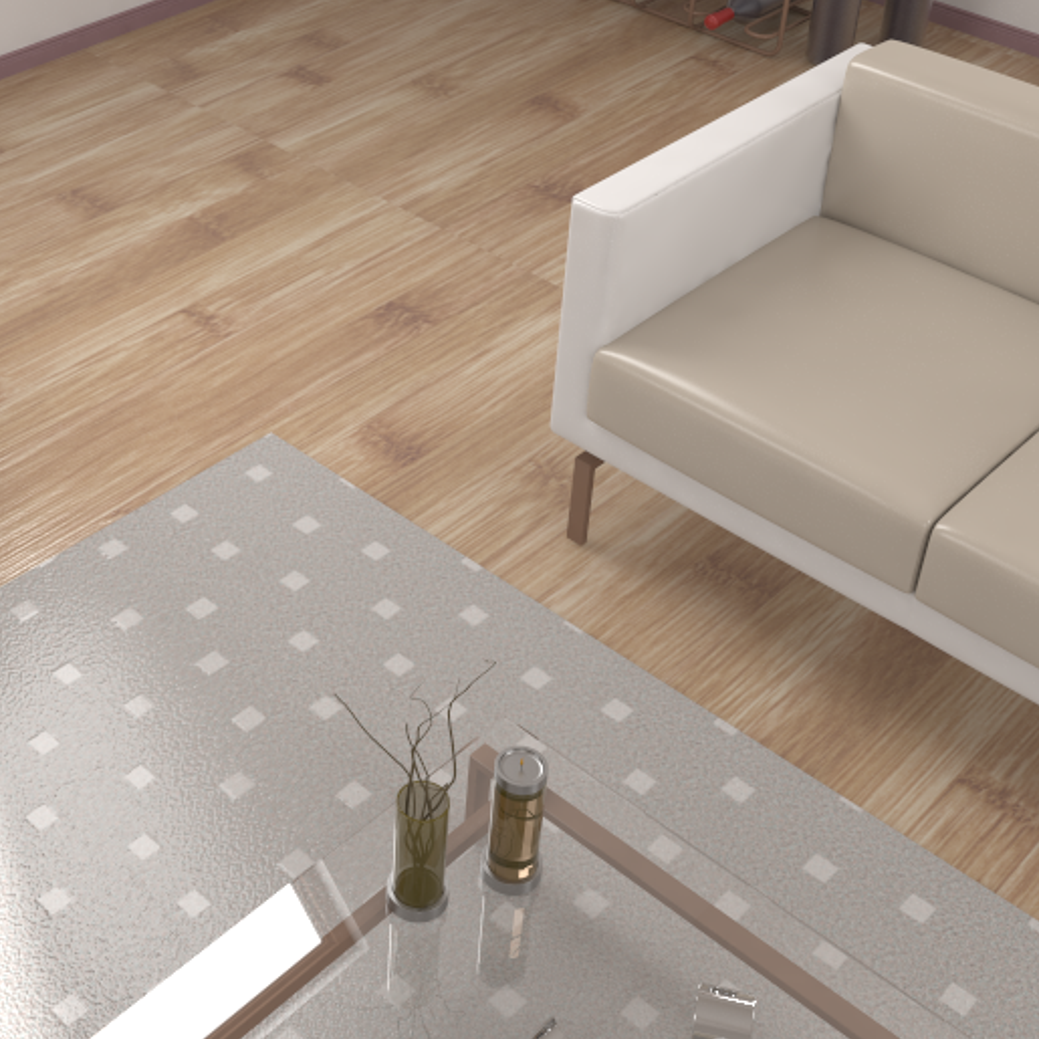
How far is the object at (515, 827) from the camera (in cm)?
212.7
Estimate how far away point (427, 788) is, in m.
1.986
